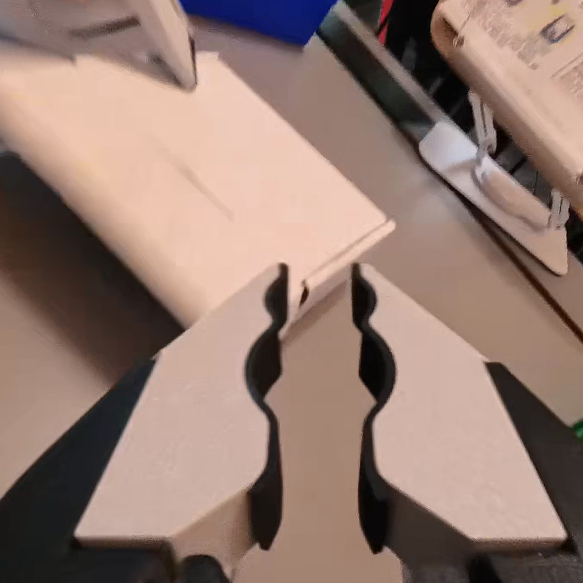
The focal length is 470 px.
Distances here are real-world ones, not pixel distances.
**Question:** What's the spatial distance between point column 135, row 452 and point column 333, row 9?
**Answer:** 774 mm

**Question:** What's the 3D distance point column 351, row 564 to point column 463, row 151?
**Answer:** 549 mm

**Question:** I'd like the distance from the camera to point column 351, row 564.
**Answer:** 196 mm

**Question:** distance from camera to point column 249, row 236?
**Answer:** 216 mm

